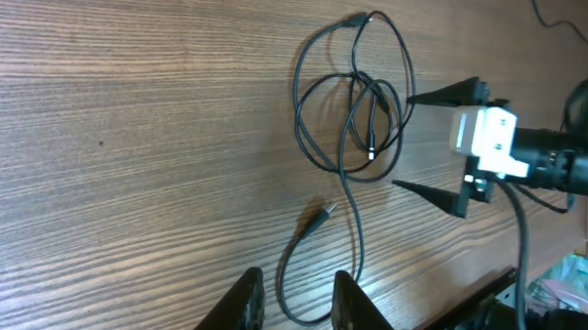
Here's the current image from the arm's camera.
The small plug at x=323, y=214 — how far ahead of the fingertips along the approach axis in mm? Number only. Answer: 221
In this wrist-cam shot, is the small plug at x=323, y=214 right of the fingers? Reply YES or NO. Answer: YES
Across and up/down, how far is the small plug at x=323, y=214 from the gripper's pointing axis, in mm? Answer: right 22 and down 125
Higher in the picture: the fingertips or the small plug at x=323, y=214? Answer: the small plug at x=323, y=214
